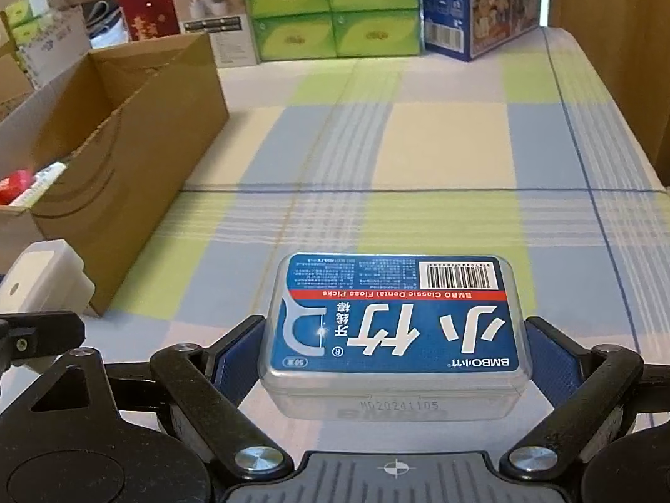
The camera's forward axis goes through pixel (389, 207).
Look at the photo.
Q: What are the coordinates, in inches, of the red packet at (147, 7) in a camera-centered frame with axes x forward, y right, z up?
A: 25.4, -16.1, 13.2
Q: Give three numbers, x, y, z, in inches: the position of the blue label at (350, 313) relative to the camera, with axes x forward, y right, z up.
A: 5.1, -0.5, -1.1
